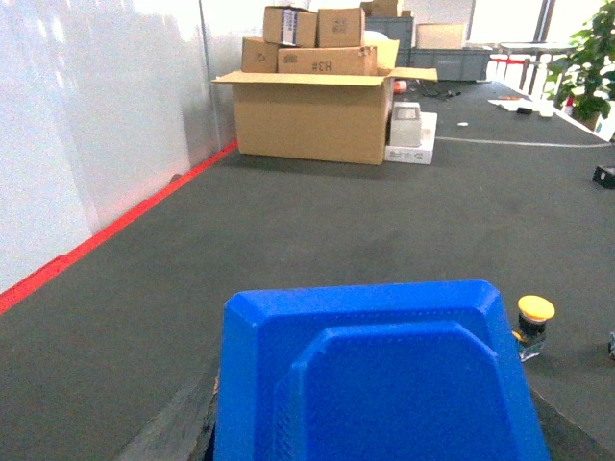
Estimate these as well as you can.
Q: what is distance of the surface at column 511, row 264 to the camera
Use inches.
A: 27.4 inches
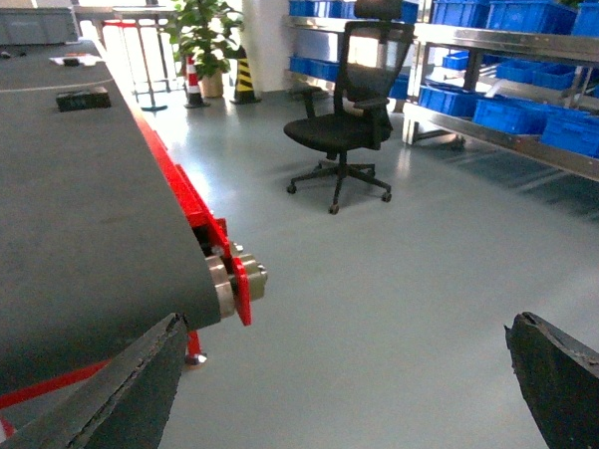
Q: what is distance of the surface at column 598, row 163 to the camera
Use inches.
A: 80.3 inches
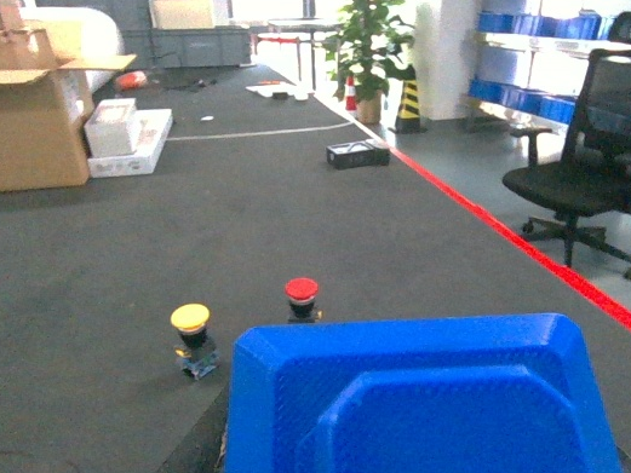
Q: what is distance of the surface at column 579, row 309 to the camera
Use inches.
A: 25.8 inches
